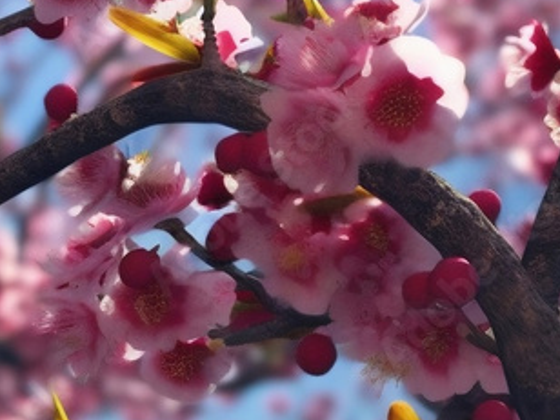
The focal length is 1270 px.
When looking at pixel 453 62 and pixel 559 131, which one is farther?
pixel 559 131

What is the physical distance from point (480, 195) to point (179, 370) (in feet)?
2.03

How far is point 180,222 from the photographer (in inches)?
85.8

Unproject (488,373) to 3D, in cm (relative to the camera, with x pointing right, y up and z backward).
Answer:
(34, -27, -224)

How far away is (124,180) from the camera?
7.20 feet

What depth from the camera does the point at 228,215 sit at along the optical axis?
2184 mm

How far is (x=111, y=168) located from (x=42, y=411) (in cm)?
378

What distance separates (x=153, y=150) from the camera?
2.25m

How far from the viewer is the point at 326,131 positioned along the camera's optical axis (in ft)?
6.29

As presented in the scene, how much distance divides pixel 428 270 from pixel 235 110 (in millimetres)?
410

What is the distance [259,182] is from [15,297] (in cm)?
393

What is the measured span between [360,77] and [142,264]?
0.49 metres

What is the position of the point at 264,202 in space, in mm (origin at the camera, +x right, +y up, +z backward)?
(-28, 12, -2133)

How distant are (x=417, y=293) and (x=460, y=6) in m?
6.94

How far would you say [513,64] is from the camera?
241 centimetres

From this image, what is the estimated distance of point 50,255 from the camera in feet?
7.16

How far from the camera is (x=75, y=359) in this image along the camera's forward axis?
223 centimetres

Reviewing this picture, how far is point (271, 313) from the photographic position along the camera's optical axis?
227 centimetres

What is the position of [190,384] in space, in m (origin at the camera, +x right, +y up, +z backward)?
(-0.16, -0.31, -2.30)
